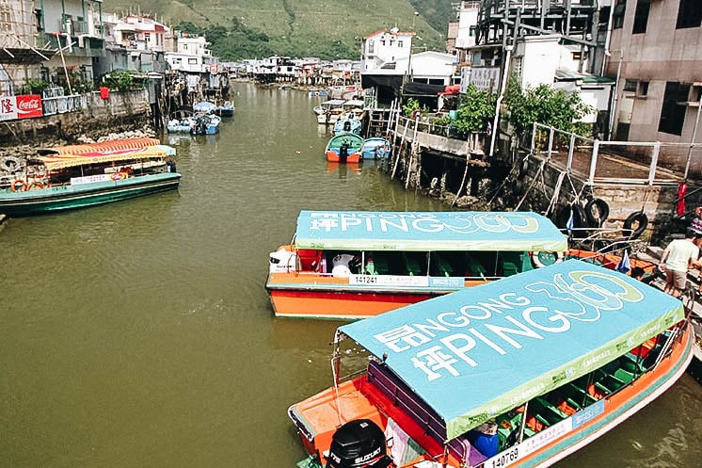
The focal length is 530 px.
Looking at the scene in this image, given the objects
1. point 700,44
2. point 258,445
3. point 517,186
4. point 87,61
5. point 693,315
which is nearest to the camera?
point 258,445

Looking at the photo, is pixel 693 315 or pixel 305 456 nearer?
pixel 305 456

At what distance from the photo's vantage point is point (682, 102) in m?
17.4

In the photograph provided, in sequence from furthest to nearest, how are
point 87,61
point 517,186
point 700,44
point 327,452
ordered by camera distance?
point 87,61 > point 517,186 > point 700,44 > point 327,452

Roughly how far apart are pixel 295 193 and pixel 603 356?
19108mm

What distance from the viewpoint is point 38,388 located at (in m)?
10.3

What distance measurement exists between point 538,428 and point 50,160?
20317mm

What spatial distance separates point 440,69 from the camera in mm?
43626

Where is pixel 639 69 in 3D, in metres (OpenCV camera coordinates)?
(10.14, -5.92, 19.82)

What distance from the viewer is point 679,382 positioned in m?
11.2

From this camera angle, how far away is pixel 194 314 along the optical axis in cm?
1351

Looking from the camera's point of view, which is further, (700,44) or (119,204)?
(119,204)

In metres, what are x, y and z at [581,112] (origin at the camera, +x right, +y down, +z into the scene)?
(8.86, -4.80, 21.60)

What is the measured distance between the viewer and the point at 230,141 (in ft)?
135

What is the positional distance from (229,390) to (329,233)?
4.24 meters

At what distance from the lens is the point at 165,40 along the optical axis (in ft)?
247

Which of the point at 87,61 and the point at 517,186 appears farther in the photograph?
the point at 87,61

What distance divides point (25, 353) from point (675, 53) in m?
20.5

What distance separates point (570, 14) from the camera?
28.8 metres

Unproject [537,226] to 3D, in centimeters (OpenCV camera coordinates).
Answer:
(445, -22, 1345)

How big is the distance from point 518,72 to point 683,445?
1906 centimetres

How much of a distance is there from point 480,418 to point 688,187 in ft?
41.8

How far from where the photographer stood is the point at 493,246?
1260 cm
